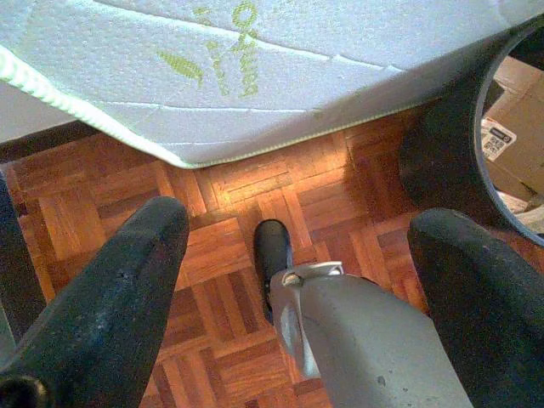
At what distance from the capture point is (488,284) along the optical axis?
67mm

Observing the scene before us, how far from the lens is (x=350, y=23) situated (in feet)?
0.78

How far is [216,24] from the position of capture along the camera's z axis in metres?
0.19

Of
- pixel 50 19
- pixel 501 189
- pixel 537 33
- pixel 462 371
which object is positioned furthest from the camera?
pixel 501 189

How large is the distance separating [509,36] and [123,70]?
17.13 inches

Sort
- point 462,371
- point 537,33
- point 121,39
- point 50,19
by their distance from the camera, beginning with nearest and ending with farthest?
point 462,371, point 50,19, point 121,39, point 537,33

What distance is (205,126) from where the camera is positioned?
0.37m

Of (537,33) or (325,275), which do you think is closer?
(325,275)

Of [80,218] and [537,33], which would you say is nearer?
[537,33]

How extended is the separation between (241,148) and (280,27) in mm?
356

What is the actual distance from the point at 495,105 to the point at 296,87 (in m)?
0.34

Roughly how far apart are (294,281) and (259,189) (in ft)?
1.14

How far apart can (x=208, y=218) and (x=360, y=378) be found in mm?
521

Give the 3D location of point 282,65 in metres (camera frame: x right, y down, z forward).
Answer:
(0.009, -0.109, 0.267)

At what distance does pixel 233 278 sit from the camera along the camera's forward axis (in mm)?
656

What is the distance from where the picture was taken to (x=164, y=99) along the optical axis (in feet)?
0.88

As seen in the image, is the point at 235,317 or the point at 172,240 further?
the point at 235,317

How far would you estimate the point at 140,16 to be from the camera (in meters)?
0.17

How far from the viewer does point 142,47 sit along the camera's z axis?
7.49 inches

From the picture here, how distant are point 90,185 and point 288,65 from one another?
1.714 feet

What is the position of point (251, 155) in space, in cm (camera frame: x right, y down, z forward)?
(-3.8, -9.1, 64.3)

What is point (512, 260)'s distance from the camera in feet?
0.23

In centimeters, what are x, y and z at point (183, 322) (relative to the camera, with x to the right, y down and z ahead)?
(-16.9, 22.8, 65.5)
